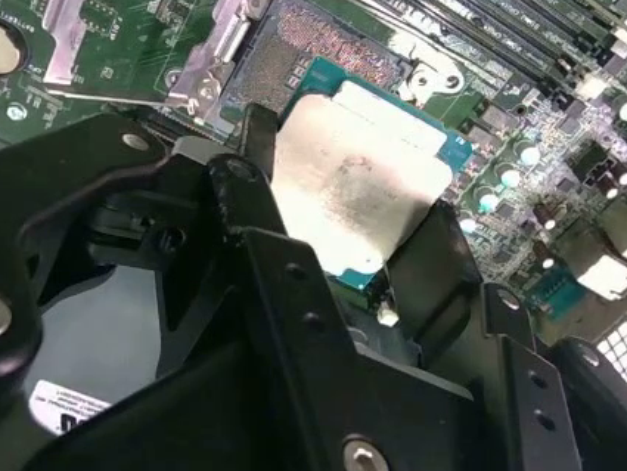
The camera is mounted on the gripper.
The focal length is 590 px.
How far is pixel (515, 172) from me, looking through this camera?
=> 9.7 in.
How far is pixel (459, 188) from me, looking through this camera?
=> 10.2 in.
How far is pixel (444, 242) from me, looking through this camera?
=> 5.4 in.
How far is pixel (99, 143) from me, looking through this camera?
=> 3.8 in.
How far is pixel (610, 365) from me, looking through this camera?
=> 4.5 in.
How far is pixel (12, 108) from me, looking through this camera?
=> 9.3 in.
